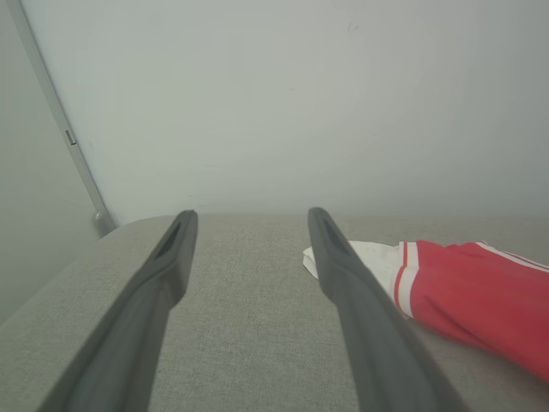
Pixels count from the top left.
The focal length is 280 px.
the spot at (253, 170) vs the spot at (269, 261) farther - The spot at (253, 170).
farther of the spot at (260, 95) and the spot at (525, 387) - The spot at (260, 95).
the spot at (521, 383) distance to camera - 18.9 cm.
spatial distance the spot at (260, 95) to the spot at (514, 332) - 50.3 cm.
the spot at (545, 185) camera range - 51.9 cm.
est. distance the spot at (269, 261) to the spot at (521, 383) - 23.5 cm.
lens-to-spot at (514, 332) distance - 18.4 cm.
